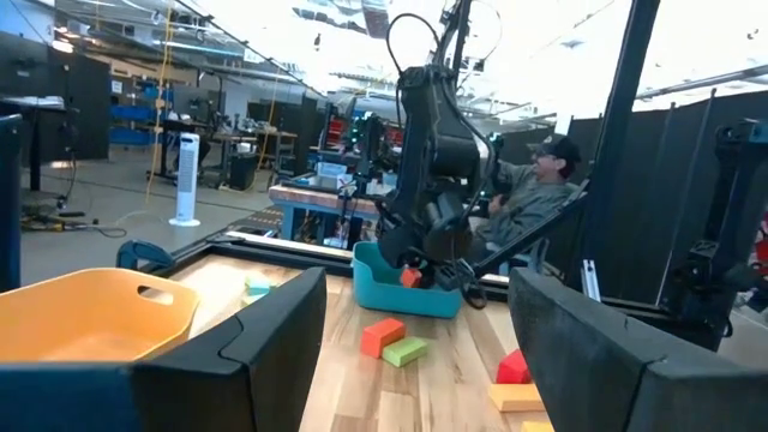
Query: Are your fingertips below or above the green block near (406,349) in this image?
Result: above
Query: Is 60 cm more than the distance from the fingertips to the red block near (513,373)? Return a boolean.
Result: true
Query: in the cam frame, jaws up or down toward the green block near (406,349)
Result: down
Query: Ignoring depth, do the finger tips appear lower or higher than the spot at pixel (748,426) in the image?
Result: higher
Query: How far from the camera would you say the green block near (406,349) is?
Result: about 50.0 cm
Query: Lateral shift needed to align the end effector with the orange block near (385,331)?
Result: 1.2 cm left
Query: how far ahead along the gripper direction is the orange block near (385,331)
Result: about 33.1 cm
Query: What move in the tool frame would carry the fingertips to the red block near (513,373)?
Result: 14.1 cm right / 27.8 cm down / 27.9 cm forward
